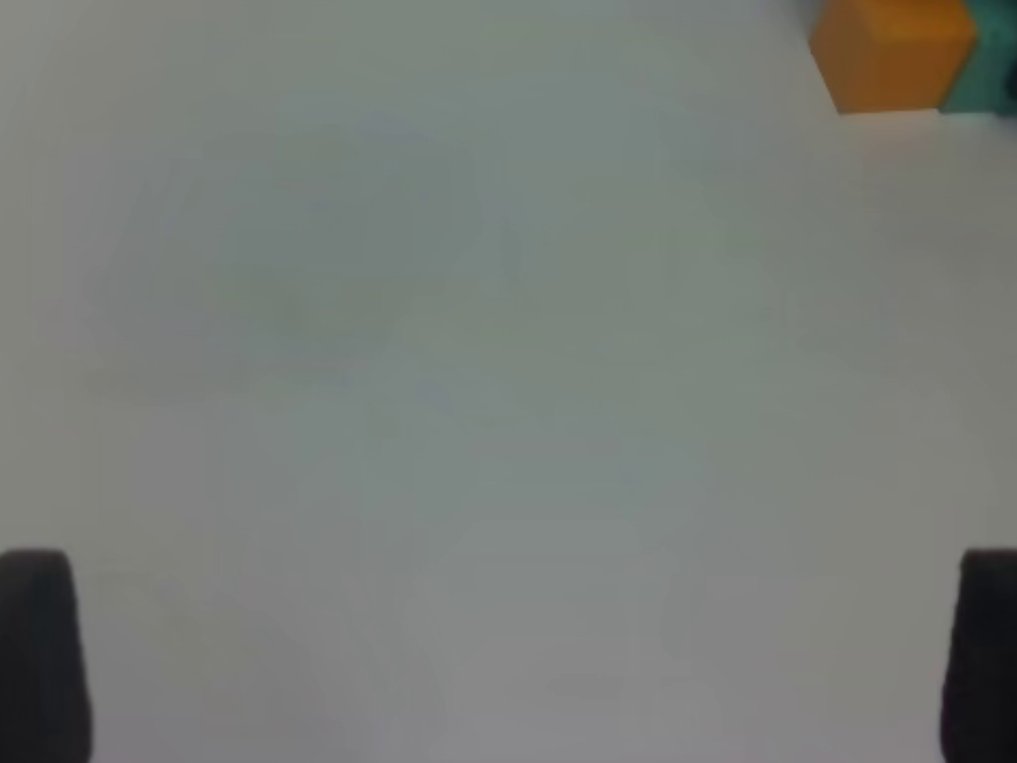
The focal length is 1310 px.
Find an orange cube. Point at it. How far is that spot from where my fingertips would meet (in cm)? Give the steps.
Where the fingertips would meet: at (527, 592), depth ≈ 12.4 cm
Orange cube: at (894, 40), depth ≈ 46.8 cm
Ahead = object depth − fingertip depth = 46.8 − 12.4 = 34.4 cm
Right of the fingertips ≈ 13.9 cm
Down from the fingertips ≈ -11.2 cm
Distance = √(ahead² + right² + down²) = √(34.4² + 13.9² + (-11.2)²) = 38.8 cm
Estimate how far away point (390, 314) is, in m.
0.42
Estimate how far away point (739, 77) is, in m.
0.50
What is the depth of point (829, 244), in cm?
45.3
